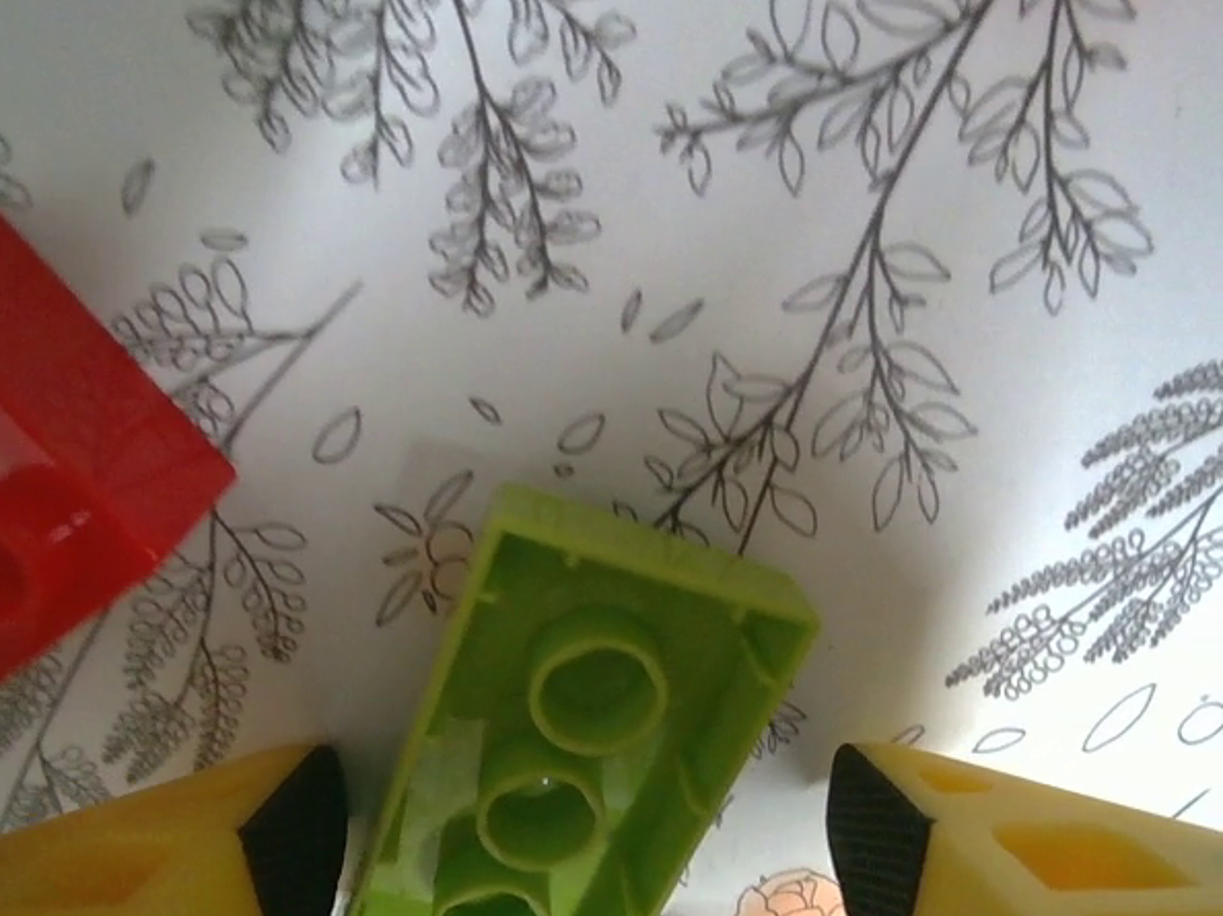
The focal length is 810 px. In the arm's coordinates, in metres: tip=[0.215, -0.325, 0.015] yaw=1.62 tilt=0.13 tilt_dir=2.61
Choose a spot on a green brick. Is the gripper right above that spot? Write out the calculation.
Green brick: pixel (616, 663)
Where the gripper would land: (586, 782)
Offset right in the image ≈ 0.003 m
Offset up in the image ≈ 0.021 m
Image right, in the arm's axes = (cos(yaw), sin(yaw)) = (cos(1.62), sin(1.62)) = (-0.049, 0.999)
Image up, in the arm's axes = (-sin(yaw), cos(yaw)) = (-0.999, -0.049)
Move = offset right × image right + offset up × image up = 0.003 × (-0.049, 0.999) + 0.021 × (-0.999, -0.049) = (-0.021, 0.002) m
Goal = tip + move = (0.215, -0.325) + (-0.021, 0.002) = (0.194, -0.323) m
Length of the move = √((-0.021)² + 0.002²) = 0.021 m
Lined up (within 0.02 m)? 0.021 ≥ 0.02, so no
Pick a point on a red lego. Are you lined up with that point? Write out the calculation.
Red lego: pixel (58, 476)
Where the gripper would land: (586, 782)
Offset right in the image ≈ -0.040 m
Offset up in the image ≈ 0.046 m
Image right, in the arm's axes = (cos(yaw), sin(yaw)) = (cos(1.62), sin(1.62)) = (-0.049, 0.999)
Image up, in the arm's axes = (-sin(yaw), cos(yaw)) = (-0.999, -0.049)
Move = offset right × image right + offset up × image up = -0.040 × (-0.049, 0.999) + 0.046 × (-0.999, -0.049) = (-0.044, -0.042) m
Goal = tip + move = (0.215, -0.325) + (-0.044, -0.042) = (0.171, -0.367) m
Length of the move = √((-0.044)² + (-0.042)²) = 0.061 m
Lined up (within 0.02 m)? 0.061 ≥ 0.02, so no
